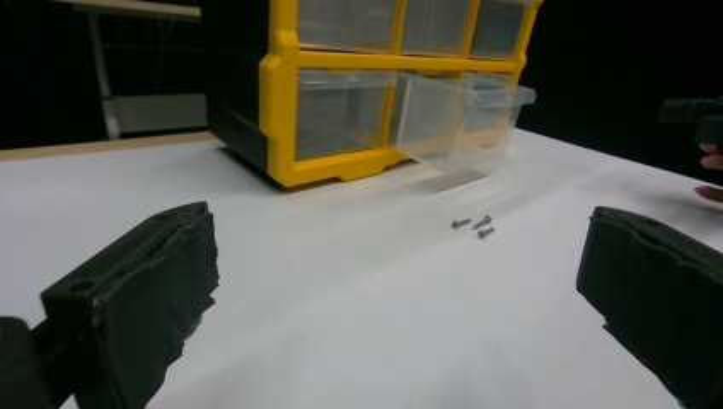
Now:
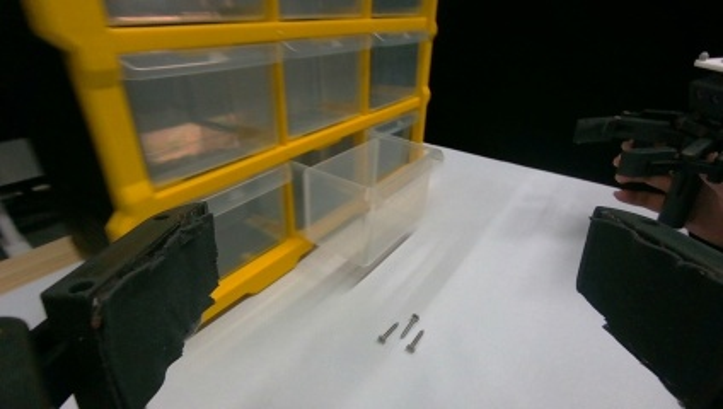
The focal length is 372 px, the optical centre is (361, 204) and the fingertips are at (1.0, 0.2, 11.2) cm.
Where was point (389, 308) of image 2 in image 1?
[464, 211]
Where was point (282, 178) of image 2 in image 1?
[389, 80]
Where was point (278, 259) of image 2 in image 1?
[368, 158]
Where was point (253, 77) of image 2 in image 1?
out of view
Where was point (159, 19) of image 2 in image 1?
out of view
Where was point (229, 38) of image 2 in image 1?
out of view
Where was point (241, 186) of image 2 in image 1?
[357, 74]
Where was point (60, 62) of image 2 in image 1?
out of view
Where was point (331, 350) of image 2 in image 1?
[408, 222]
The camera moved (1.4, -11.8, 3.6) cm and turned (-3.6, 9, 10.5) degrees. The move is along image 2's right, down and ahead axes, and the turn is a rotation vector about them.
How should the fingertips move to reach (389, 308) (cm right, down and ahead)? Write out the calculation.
Same point in image 1: (464, 211)
Lens distortion: small
Corrected for the turn = (464, 211) rotated by (3.6, -9, -10.5) degrees = (401, 175)
Shift in y = 175 − 308 = -133 px
Pixels from centre = 175 − 204 = -29 px
Depth = (focal length × move down − pixels from centre × move ahead) / shift = (372 × (-11.8) − (-29) × 3.6) / (-133) = (-4389.6 − (-104.4)) / (-133) = -4285.2 / (-133) = 32.2 cm
Right of the camera = (x − centre x) × depth / focal length = (389 − 361) × 32.2 / 372 = 2.4 cm
Down from the camera = (y − centre y) × depth / focal length = (308 − 204) × 32.2 / 372 = 9.0 cm
Offset = (right, down, depth) − fingertips = (2.4, 9.0, 32.2) − (1.0, 0.2, 11.2) = (1.4, 8.8, 21.0) cm
Is that point where the fingertips would close? no
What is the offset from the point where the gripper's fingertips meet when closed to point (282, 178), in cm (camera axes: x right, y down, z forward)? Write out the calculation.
Same point in image 1: (389, 80)
Lens distortion: small
Corrected for the turn = (389, 80) rotated by (3.6, -9, -10.5) degrees = (305, 55)
Shift in y = 55 − 178 = -123 px
Pixels from centre = 55 − 204 = -149 px
Depth = (focal length × move down − pixels from centre × move ahead) / shift = (372 × (-11.8) − (-149) × 3.6) / (-123) = (-4389.6 − (-536.4)) / (-123) = -3853.2 / (-123) = 31.3 cm
Right of the camera = (x − centre x) × depth / focal length = (282 − 361) × 31.3 / 372 = -6.6 cm
Down from the camera = (y − centre y) × depth / focal length = (178 − 204) × 31.3 / 372 = -2.2 cm
Offset = (right, down, depth) − fingertips = (-6.6, -2.2, 31.3) − (1.0, 0.2, 11.2) = (-7.6, -2.4, 20.1) cm
Is that point where the fingertips would close? no
